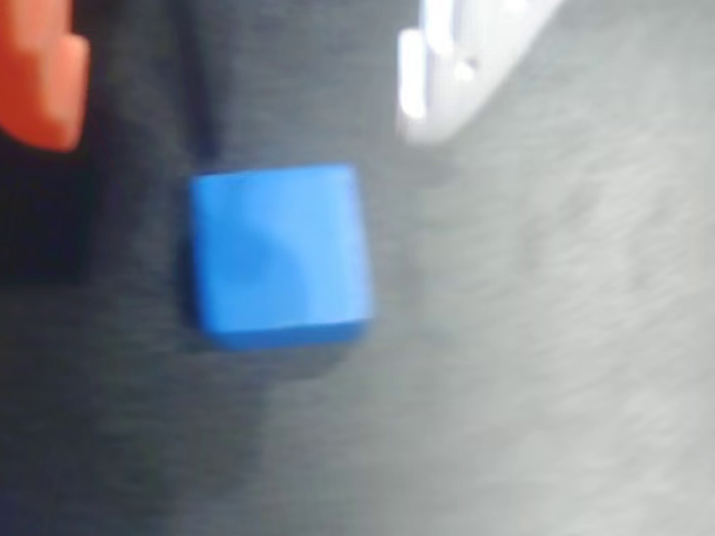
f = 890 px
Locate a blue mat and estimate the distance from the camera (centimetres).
There isn't a blue mat in this view.

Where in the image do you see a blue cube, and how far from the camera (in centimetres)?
(277, 272), 17.3 centimeters

